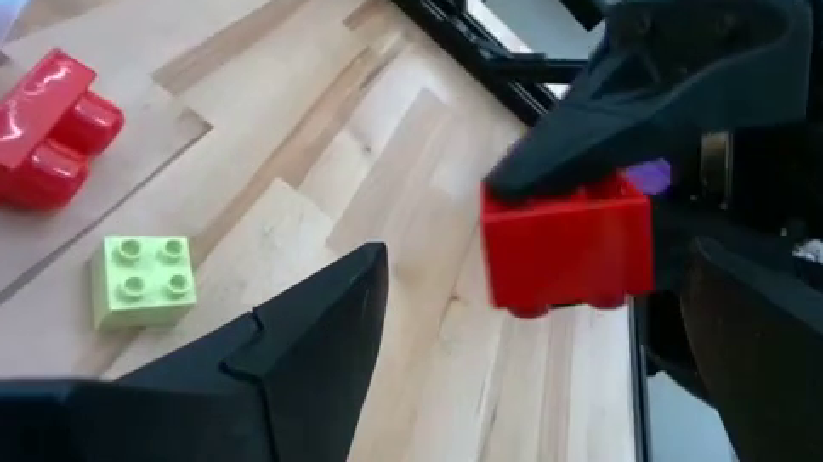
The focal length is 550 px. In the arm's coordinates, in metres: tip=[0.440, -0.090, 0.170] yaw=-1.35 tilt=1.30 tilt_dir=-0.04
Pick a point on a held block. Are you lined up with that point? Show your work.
Held block: pixel (568, 245)
Spot straight below the gripper: (535, 262)
Gap right in the image ≈ 0.002 m
Gap up in the image ≈ 0.001 m
Image right, in the arm's axes = (cos(yaw), sin(yaw)) = (cos(-1.35), sin(-1.35)) = (0.219, -0.976)
Image up, in the arm's axes = (-sin(yaw), cos(yaw)) = (0.976, 0.219)
Move = gap right × image right + gap up × image up = 0.002 × (0.219, -0.976) + 0.001 × (0.976, 0.219) = (0.001, -0.002) m
New position = tip + move = (0.440, -0.090) + (0.001, -0.002) = (0.441, -0.092) m
Distance to move = √(0.001² + (-0.002)²) = 0.002 m
Lined up (within 0.02 m)? 0.002 < 0.02, so yes
